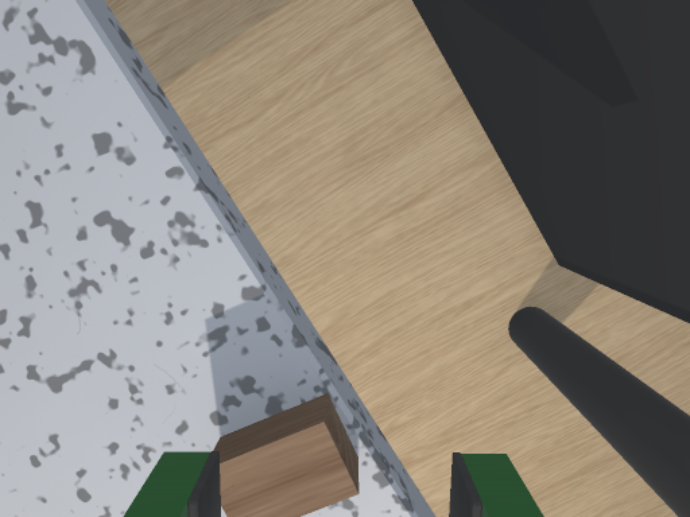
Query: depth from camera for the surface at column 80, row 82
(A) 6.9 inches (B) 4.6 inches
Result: (A)
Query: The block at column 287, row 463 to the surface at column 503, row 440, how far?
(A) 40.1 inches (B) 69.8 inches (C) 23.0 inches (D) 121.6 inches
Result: (A)
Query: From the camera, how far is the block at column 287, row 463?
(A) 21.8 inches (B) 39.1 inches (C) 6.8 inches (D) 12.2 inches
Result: (C)
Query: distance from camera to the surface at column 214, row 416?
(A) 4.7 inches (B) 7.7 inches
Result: (B)
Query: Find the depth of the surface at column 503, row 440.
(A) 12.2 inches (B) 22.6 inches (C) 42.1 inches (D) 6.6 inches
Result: (C)
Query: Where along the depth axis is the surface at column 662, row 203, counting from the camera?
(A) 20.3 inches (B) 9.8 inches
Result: (A)
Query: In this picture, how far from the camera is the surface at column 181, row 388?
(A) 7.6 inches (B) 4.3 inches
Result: (A)
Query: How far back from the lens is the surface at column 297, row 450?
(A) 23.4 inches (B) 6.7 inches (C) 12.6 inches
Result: (B)
